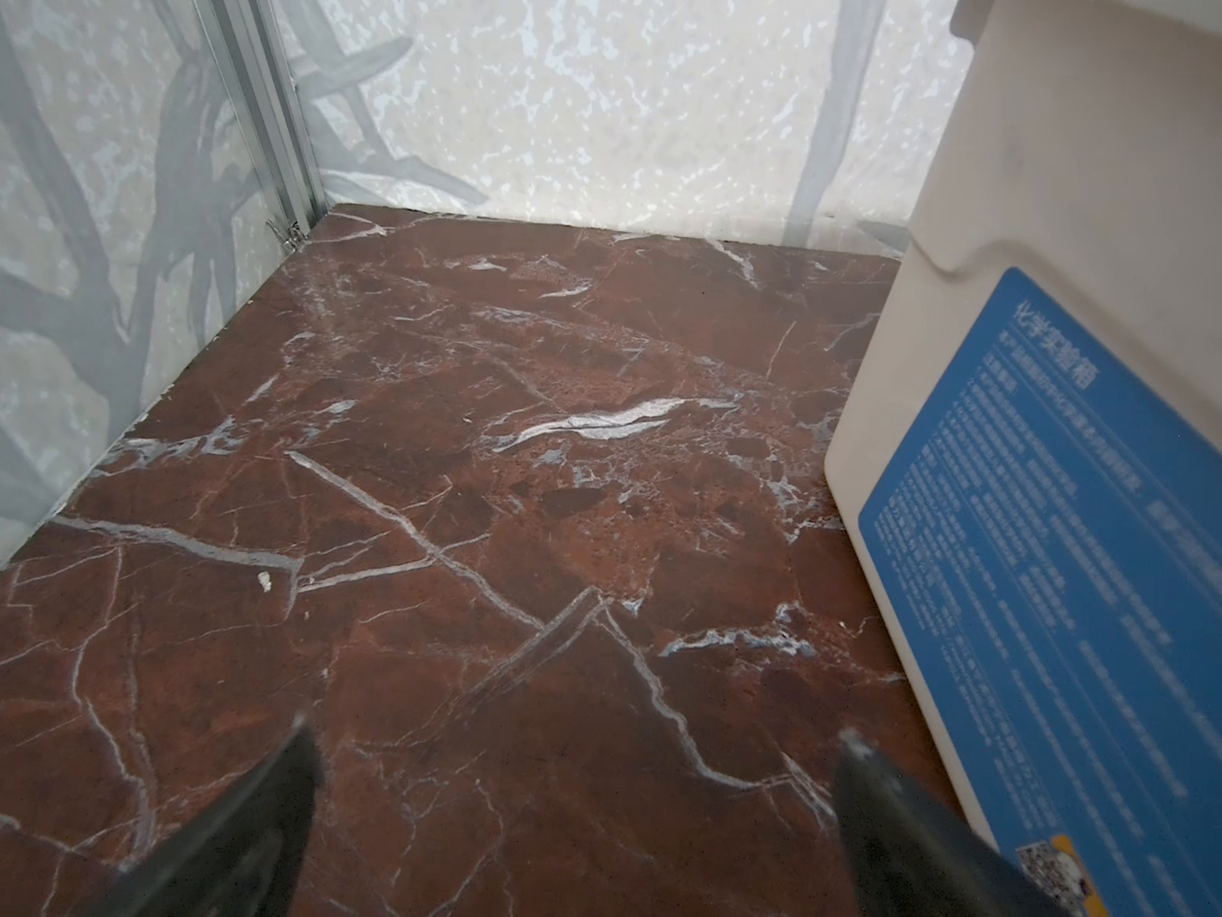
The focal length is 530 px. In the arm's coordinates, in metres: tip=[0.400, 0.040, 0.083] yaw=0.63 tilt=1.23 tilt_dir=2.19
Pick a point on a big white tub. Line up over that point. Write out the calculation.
Big white tub: at (1127, 205)
Where the gripper would land: (563, 860)
Gap right in the image ≈ 0.108 m
Gap up in the image ≈ 0.075 m
Image right, in the arm's axes = (cos(yaw), sin(yaw)) = (cos(0.63), sin(0.63)) = (0.808, 0.589)
Image up, in the arm's axes = (-sin(yaw), cos(yaw)) = (-0.589, 0.808)
Move = gap right * image right + gap up * image up = 0.108 * (0.808, 0.589) + 0.075 * (-0.589, 0.808) = (0.043, 0.124) m
Target = tip + move = (0.400, 0.040) + (0.043, 0.124) = (0.443, 0.164) m
Length of the move = sqrt(0.043^2 + 0.124^2) = 0.131 m
Lined up already (within 0.02 m)? 0.131 >= 0.02, so no
